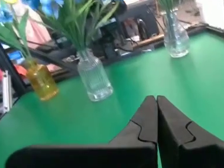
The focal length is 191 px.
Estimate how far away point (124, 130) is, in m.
0.067
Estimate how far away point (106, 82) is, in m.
0.495
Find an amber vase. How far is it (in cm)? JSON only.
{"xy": [44, 80], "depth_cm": 57.5}
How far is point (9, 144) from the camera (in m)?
0.426
